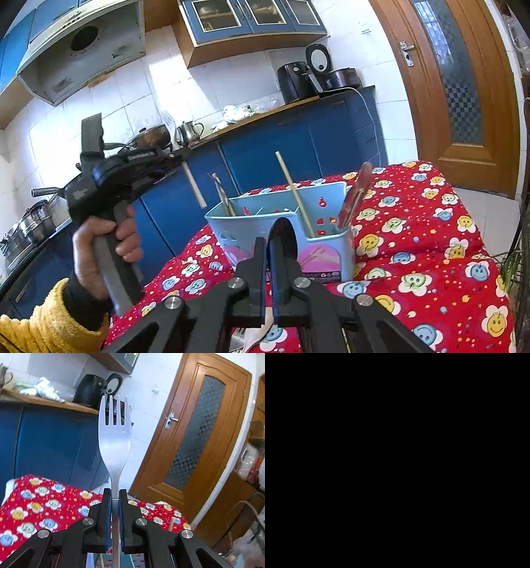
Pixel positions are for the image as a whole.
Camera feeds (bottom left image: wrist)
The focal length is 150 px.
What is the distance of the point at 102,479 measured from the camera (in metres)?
1.583

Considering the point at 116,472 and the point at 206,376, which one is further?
the point at 206,376

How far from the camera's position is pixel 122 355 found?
1126 mm

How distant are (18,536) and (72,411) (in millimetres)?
662

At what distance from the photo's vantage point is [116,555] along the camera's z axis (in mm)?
113

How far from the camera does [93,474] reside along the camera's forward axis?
4.366ft

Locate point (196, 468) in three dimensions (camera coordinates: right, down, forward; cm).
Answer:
(68.6, 9.5, 144.9)

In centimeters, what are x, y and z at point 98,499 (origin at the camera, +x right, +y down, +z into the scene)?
(-10.4, 12.1, 43.4)

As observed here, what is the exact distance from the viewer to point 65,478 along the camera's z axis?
91.3 cm

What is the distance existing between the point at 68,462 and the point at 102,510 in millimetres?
876

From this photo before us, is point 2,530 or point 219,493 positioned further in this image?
point 219,493

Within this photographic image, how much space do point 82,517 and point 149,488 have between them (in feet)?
4.385

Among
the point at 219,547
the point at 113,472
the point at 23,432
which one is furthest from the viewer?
the point at 219,547

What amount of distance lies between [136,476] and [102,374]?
1.242 metres

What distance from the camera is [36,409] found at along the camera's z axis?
0.483 metres

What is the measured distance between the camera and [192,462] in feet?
4.772

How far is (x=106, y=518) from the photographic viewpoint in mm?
81

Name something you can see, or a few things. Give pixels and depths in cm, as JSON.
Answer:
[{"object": "wooden door", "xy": [195, 435], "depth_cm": 139.7}, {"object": "silver fork", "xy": [115, 437], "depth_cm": 11.2}]
